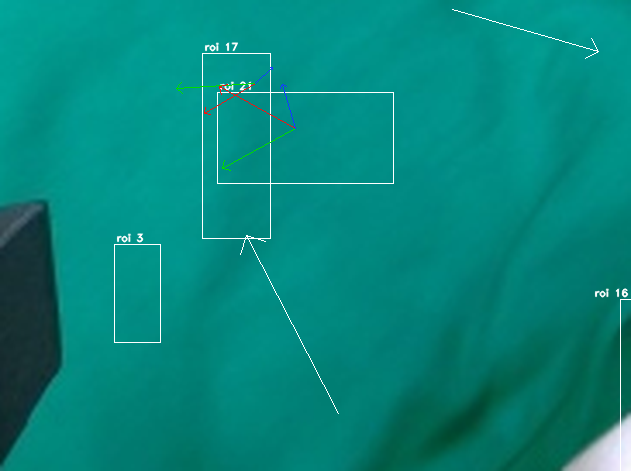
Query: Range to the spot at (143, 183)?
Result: 16.4 cm
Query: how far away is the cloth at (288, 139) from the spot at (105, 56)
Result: 5.2 cm
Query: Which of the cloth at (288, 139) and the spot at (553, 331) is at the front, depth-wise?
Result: the spot at (553, 331)
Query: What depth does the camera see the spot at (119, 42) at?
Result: 18.4 cm
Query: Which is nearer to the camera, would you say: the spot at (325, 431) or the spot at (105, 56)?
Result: the spot at (325, 431)
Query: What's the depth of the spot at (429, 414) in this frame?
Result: 13.9 cm
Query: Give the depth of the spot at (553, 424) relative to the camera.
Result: 13.8 cm
